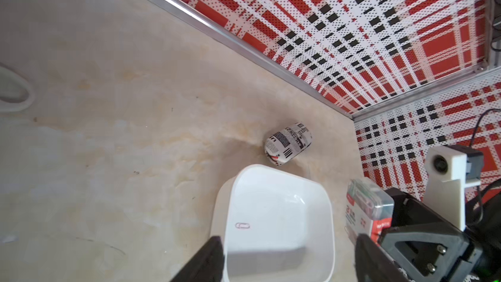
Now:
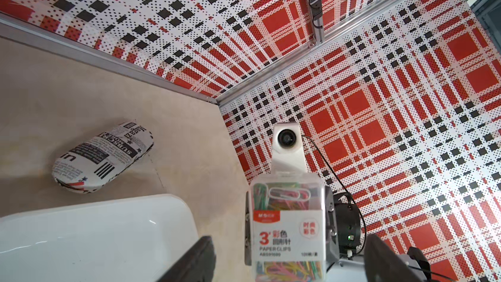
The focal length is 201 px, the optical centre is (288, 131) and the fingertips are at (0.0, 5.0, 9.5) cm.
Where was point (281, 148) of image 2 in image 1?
[435, 172]
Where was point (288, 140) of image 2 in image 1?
[443, 166]
